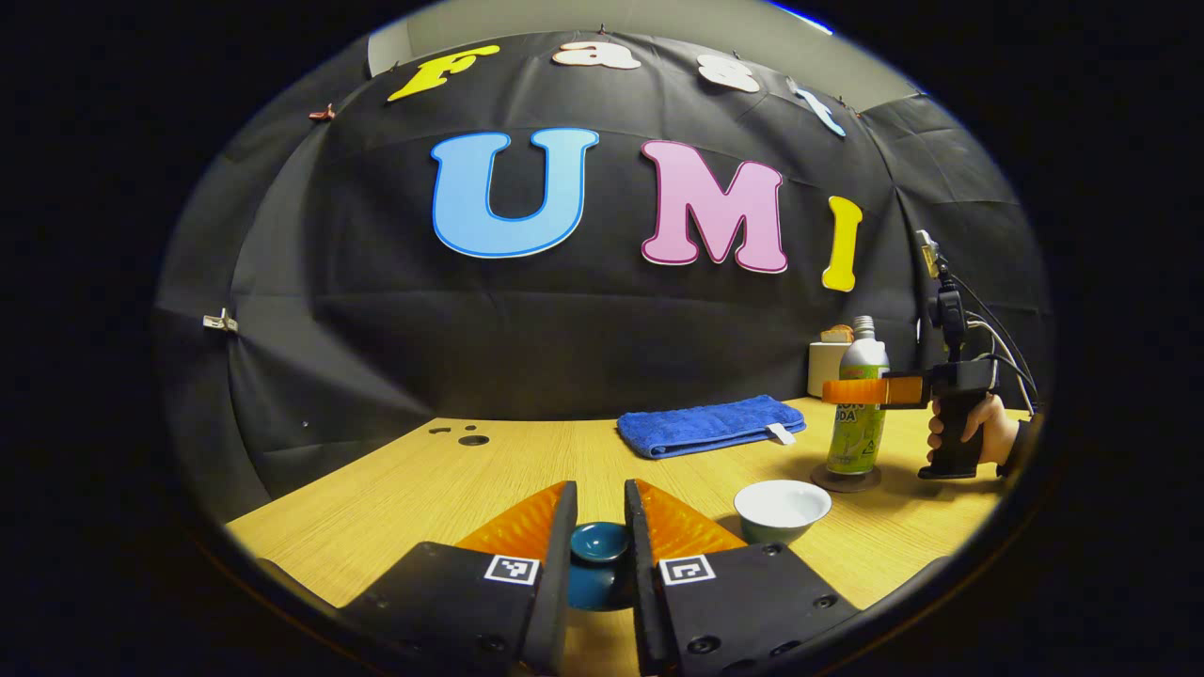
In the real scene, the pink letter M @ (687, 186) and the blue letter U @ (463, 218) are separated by forty-three centimetres, point to point.
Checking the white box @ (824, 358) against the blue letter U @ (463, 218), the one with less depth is the blue letter U.
